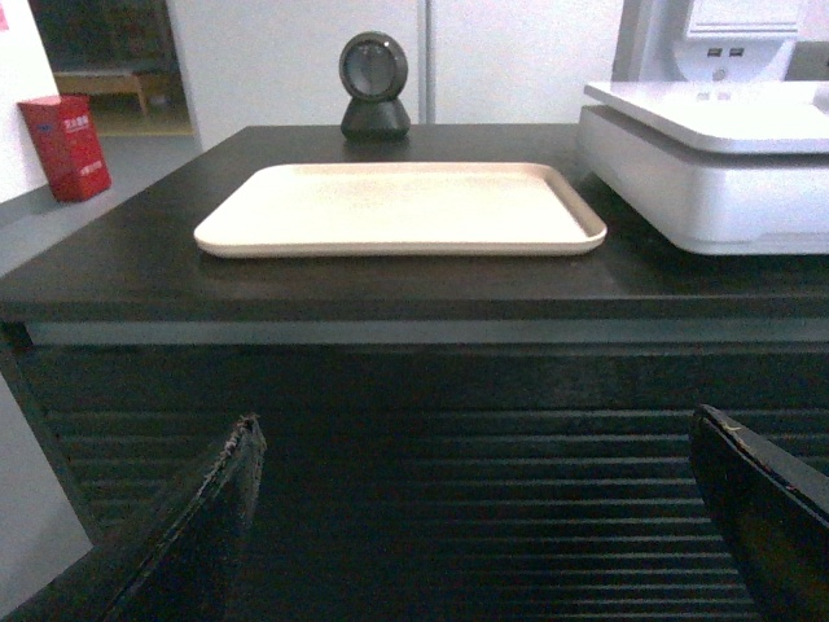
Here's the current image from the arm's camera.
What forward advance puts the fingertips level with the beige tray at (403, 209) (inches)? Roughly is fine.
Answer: 15 in.
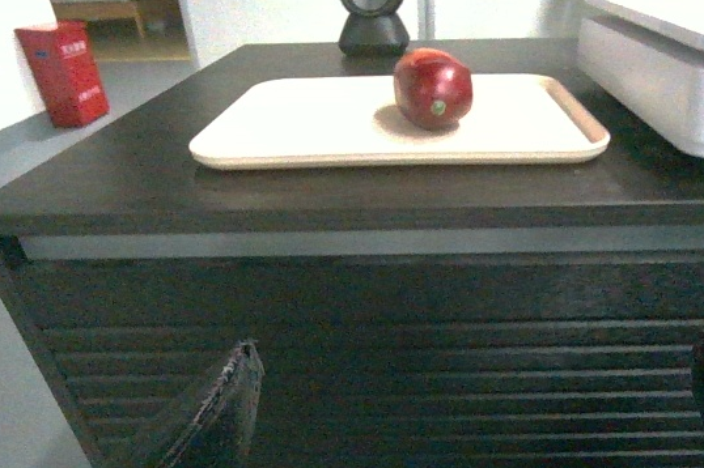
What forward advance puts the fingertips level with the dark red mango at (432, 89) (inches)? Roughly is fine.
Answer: 13 in.
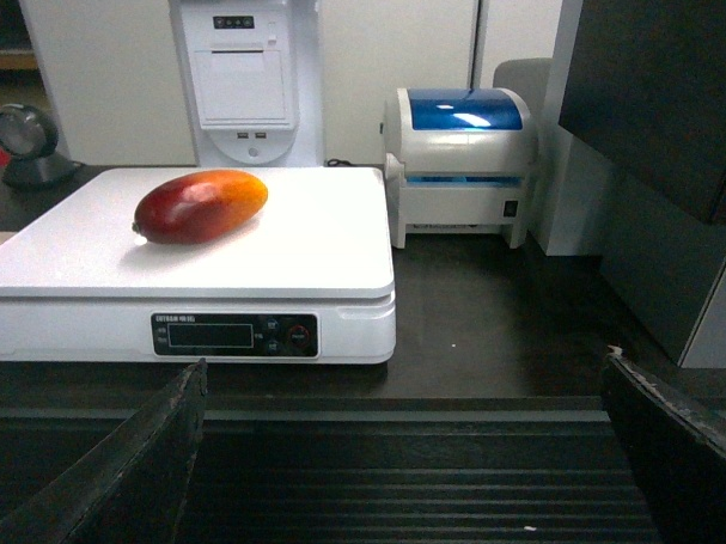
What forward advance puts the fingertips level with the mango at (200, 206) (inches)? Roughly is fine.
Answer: 12 in.
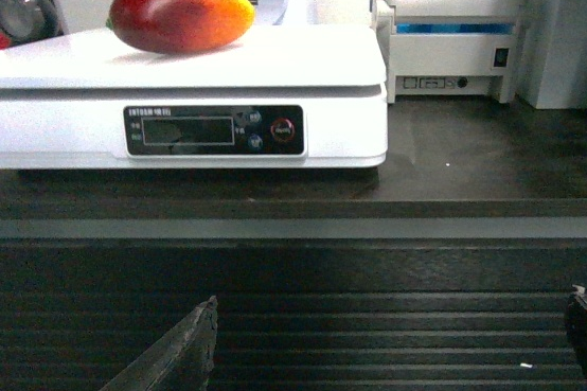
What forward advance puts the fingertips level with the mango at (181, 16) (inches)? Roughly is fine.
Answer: 12 in.
